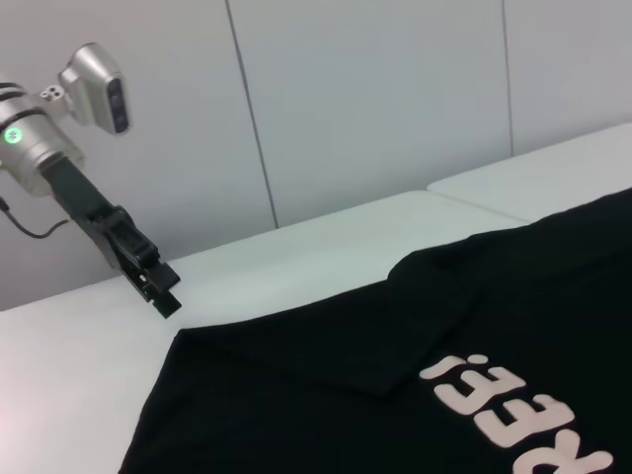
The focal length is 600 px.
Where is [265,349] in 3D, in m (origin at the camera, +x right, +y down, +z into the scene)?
(-0.046, 0.090, 0.487)

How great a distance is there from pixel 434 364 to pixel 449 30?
1.954 ft

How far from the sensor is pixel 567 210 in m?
0.669

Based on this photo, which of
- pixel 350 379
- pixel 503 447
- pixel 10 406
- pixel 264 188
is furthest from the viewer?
pixel 264 188

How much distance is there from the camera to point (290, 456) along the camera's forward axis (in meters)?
0.363

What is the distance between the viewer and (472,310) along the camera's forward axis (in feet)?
1.612

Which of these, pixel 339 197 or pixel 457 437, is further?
pixel 339 197

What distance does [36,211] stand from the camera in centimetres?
76.0

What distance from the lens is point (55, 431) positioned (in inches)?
17.59

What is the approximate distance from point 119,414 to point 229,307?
165 millimetres

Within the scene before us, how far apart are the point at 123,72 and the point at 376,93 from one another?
0.342m

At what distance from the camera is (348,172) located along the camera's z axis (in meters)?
0.881

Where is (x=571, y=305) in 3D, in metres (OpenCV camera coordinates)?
(0.196, 0.052, 0.474)

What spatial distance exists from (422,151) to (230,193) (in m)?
0.298

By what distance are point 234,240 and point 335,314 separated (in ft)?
1.213

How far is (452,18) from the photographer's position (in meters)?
0.861

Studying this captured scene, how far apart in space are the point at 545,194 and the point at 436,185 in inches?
6.43

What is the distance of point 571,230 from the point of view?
24.21 inches

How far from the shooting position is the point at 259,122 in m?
0.818

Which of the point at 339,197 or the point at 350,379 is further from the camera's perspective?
the point at 339,197

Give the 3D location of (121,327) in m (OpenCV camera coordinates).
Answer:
(-0.198, 0.087, 0.595)

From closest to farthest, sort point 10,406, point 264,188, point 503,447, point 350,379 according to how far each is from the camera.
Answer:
point 503,447 → point 350,379 → point 10,406 → point 264,188

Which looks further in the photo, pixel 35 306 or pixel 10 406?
pixel 35 306
